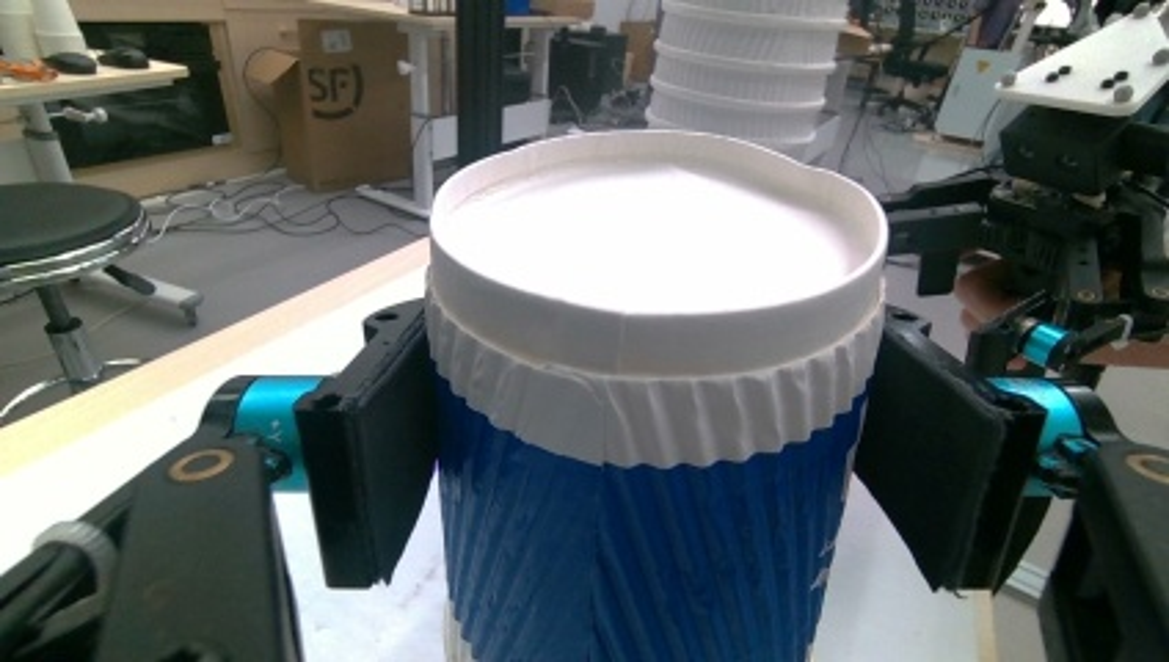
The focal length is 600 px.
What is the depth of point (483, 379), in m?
0.07
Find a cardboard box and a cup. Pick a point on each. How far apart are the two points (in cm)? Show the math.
Cardboard box: pixel (334, 89), depth: about 235.4 cm
Cup: pixel (654, 291), depth: about 6.7 cm
Offset across the image: about 137.5 cm
Depth offset = 235.4 - 6.7 = 228.7 cm
Straight-line distance = sqrt(offset across the image^2 + depth offset^2) = sqrt(137.5^2 + 228.7^2) = 266.9 cm
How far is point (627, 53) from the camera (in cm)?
463.3
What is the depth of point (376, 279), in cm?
58.5
